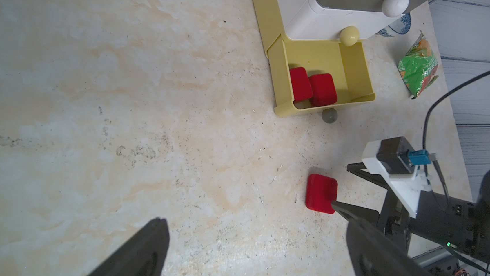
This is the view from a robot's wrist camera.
Q1. Robot, how far forward along the tool axis is the red box located at (321, 185) from your fingertips? No need to be exact.
A1. 7 in

Q2. The white knob located at (396, 1) is on the left or the right of the end effector?
A2. right

Q3. In the tool frame, what's the up/down move from the current aim to the white knob located at (396, 1)? No need to be exact.
A3. up 4 in

Q4. The red box located at (321, 185) sideways from the fingers: how far? No need to be exact.
A4. right 5 in

Q5. Along the approach direction, how far must the gripper still advance to reach the white knob located at (396, 1)? No need to be exact.
A5. 8 in

